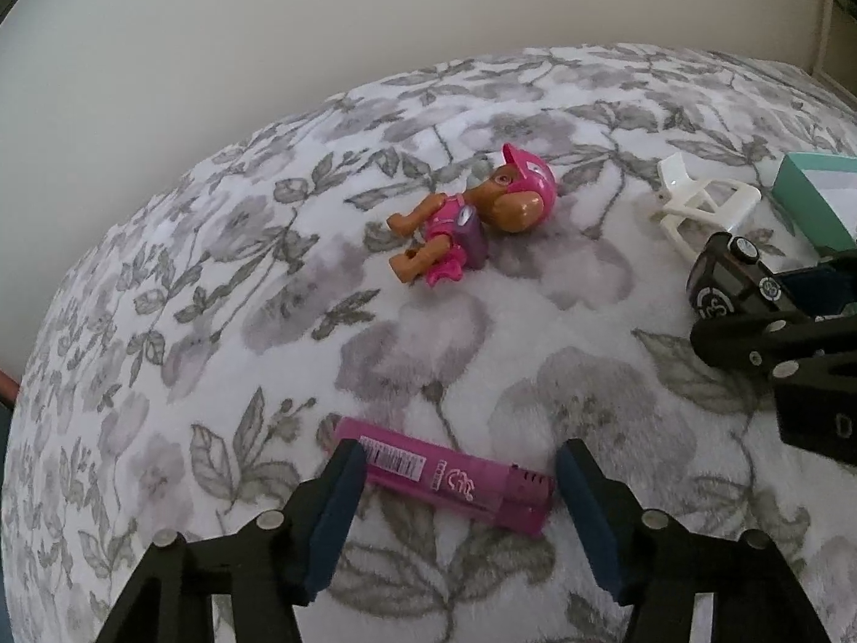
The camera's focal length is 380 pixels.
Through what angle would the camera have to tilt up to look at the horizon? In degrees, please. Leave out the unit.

54

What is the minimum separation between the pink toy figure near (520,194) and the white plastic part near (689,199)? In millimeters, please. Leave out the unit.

50

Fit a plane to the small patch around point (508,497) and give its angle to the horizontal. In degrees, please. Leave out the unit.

16

